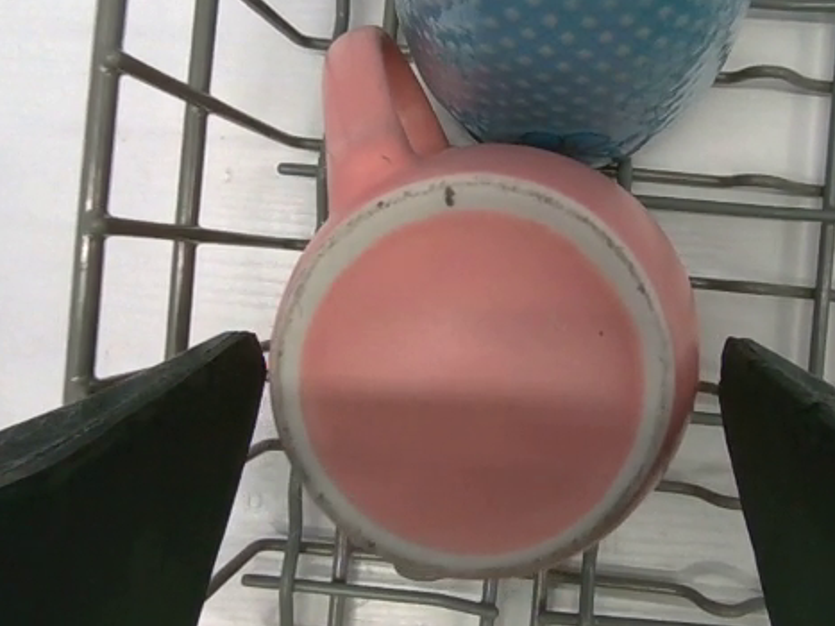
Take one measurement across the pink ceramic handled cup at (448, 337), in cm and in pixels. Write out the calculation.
Actual span ~ 6.0 cm
Edges: (309, 247), (661, 475)
Span in the image = sqrt((661 - 309)**2 + (475 - 247)**2) = 419 px
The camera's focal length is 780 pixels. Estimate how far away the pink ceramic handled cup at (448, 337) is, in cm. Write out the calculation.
Distance = focal length * actual span / span in the image = 780 * 6.0 / 419 = 11.2 cm
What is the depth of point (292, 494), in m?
0.22
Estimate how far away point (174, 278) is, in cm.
17.0
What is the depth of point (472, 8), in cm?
12.1
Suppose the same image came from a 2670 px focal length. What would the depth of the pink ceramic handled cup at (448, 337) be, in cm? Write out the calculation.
Distance = focal length * actual span / span in the image = 2670 * 6.0 / 419 = 38.2 cm
